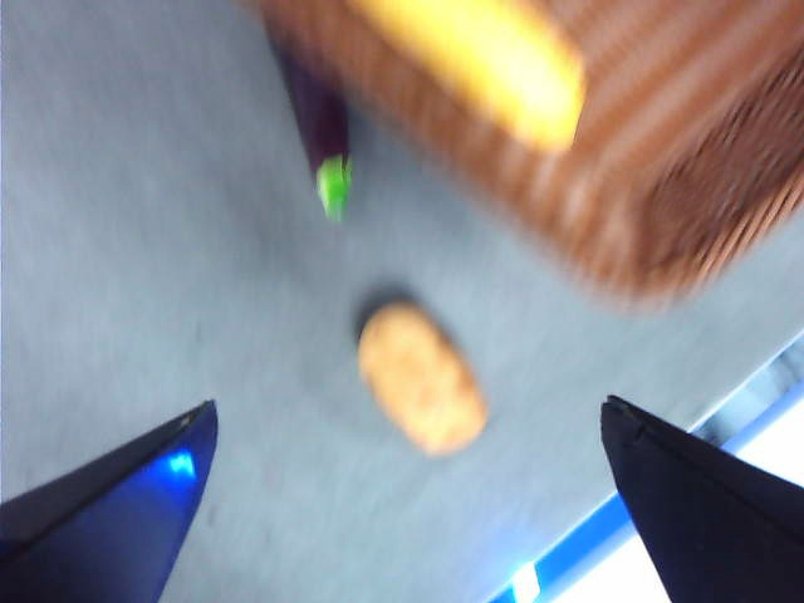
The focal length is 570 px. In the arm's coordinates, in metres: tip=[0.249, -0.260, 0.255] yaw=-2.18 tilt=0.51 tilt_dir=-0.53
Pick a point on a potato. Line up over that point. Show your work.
Potato: at (421, 396)
Where the gripper would land: (427, 402)
Error right in the image ≈ -0.004 m
Error up in the image ≈ 0.004 m
Image right, in the arm's axes = (cos(yaw), sin(yaw)) = (cos(-2.18), sin(-2.18)) = (-0.572, -0.820)
Image up, in the arm's axes = (-sin(yaw), cos(yaw)) = (0.820, -0.572)
Move = error right · image right + error up · image up = -0.004 · (-0.572, -0.820) + 0.004 · (0.820, -0.572) = (0.006, 0.001) m
Target = tip + move = (0.249, -0.260) + (0.006, 0.001) = (0.255, -0.259) m
Distance to move = √(0.006² + 0.001²) = 0.006 m
Lined up already (within 0.02 m)? 0.006 < 0.02, so yes
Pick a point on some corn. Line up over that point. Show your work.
Corn: at (484, 57)
Where the gripper would land: (427, 402)
Error right in the image ≈ 0.025 m
Error up in the image ≈ 0.135 m
Image right, in the arm's axes = (cos(yaw), sin(yaw)) = (cos(-2.18), sin(-2.18)) = (-0.572, -0.820)
Image up, in the arm's axes = (-sin(yaw), cos(yaw)) = (0.820, -0.572)
Move = error right · image right + error up · image up = 0.025 · (-0.572, -0.820) + 0.135 · (0.820, -0.572) = (0.096, -0.098) m
Target = tip + move = (0.249, -0.260) + (0.096, -0.098) = (0.345, -0.358) m
Distance to move = √(0.096² + (-0.098)²) = 0.137 m
Lined up already (within 0.02 m)? 0.137 ≥ 0.02, so no
